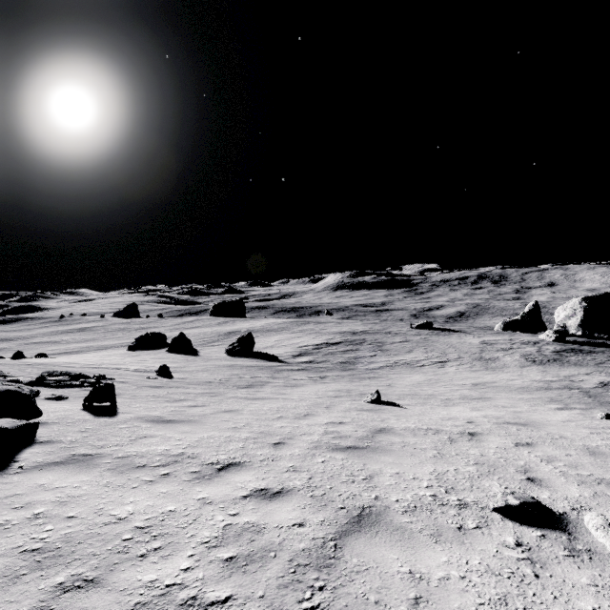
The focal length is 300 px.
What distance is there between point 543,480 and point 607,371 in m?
20.4

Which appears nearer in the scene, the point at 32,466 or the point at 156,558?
the point at 156,558

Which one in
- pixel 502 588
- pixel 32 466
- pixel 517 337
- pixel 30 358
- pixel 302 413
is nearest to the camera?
pixel 502 588

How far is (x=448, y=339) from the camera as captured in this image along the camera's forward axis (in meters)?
34.2

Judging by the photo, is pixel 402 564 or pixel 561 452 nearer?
pixel 402 564

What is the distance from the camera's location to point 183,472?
13.8ft

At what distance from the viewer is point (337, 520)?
319 cm

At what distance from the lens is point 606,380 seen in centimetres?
1591

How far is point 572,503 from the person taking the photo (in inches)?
152

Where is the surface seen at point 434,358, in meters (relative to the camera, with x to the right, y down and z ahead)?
(10.33, 4.31, 24.39)

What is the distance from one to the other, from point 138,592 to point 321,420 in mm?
6116

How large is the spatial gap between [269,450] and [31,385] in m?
9.30

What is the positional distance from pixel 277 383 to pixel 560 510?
12679 mm

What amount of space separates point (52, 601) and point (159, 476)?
211cm

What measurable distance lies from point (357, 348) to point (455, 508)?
2710cm

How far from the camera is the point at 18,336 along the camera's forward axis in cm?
7219

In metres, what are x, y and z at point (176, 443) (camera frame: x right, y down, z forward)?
(-2.28, 2.47, 5.43)

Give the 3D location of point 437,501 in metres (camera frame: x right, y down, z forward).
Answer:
(1.64, 2.43, 3.77)

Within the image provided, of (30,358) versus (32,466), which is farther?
(30,358)

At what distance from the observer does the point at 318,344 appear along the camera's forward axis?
33719 mm

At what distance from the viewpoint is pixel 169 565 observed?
238 cm

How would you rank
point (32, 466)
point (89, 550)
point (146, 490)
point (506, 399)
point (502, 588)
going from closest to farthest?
point (502, 588) → point (89, 550) → point (146, 490) → point (32, 466) → point (506, 399)

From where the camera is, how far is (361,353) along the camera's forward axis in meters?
27.9
